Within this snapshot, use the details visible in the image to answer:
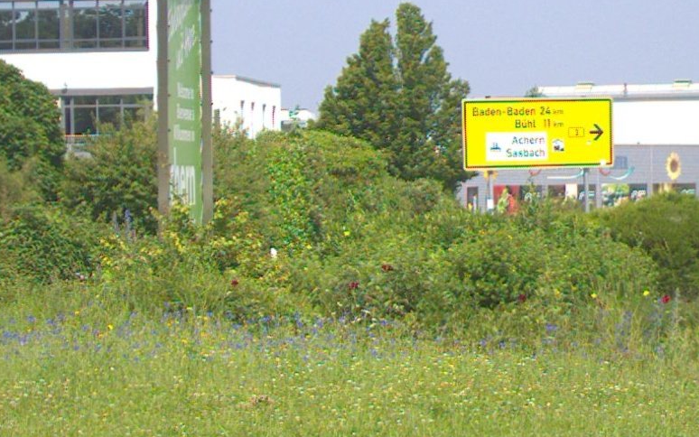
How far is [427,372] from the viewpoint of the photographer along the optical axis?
1726cm

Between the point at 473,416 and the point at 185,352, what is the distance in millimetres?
2308

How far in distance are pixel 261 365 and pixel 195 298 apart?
2.41m

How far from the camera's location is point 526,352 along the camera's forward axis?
17785mm

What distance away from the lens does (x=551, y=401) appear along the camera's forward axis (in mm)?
16145

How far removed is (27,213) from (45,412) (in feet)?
138

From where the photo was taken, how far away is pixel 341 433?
1425cm

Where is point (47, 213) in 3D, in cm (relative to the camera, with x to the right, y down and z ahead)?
(-554, -9, 5704)

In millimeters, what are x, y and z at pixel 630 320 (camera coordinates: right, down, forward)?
(1676, 606, 18382)

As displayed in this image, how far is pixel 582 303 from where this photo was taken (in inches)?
745

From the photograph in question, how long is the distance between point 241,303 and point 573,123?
29.8 m

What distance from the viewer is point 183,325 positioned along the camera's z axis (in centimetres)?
1725

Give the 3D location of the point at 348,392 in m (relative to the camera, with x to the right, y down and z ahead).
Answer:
(-0.01, 0.92, 16.44)

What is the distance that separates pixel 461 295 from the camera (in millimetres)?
19849

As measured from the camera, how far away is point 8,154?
5939 centimetres

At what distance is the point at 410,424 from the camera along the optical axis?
1458 centimetres
